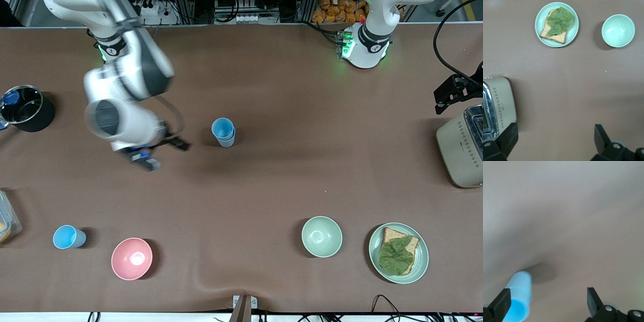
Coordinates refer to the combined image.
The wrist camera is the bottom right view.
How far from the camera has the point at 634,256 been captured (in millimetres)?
413

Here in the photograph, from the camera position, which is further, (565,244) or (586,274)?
(586,274)

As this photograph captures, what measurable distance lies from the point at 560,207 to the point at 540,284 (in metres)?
0.26

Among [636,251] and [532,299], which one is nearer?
[636,251]

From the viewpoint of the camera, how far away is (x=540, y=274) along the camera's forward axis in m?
0.42

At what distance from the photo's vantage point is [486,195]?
0.30 meters

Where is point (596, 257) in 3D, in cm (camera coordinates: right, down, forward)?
(10.0, 5.0, 40.4)

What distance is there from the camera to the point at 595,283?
1.474 feet

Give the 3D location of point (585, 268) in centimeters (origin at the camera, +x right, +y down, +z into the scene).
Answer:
(7.0, 8.6, 41.9)

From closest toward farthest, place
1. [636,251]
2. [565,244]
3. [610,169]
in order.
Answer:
[610,169]
[565,244]
[636,251]

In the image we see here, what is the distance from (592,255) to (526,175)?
282 mm

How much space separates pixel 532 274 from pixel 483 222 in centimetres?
20.8

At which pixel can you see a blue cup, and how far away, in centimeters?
(520, 295), 29.0 centimeters

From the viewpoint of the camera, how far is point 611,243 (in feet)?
1.27

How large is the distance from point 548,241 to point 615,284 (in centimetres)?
28.2

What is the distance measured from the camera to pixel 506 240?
358mm

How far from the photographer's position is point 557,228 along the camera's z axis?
0.35 meters

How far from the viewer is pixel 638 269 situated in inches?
17.22
